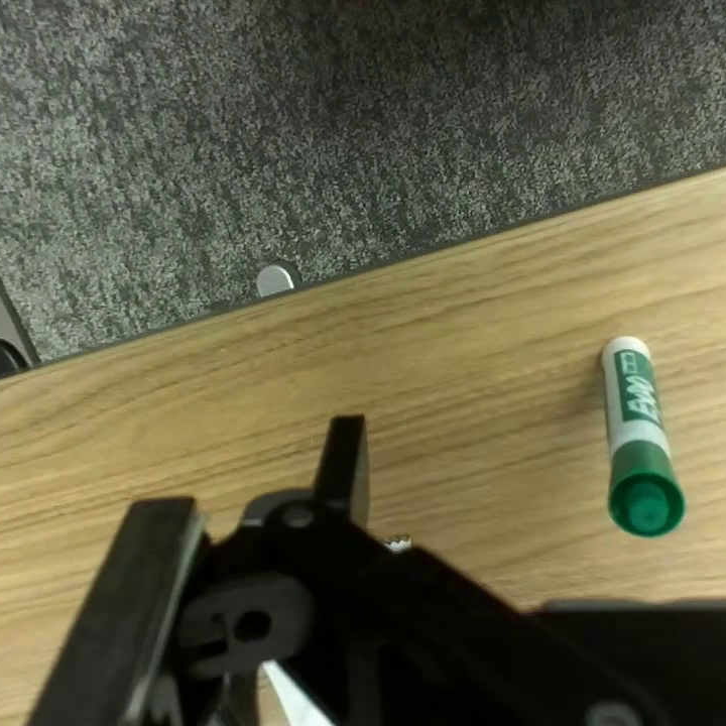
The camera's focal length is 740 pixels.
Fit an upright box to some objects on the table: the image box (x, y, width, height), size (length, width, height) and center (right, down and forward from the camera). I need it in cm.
green dry-erase marker: [601, 337, 84, 199], [2.5, 1.7, 11.9], [8.8, 1.5, 23.3] cm

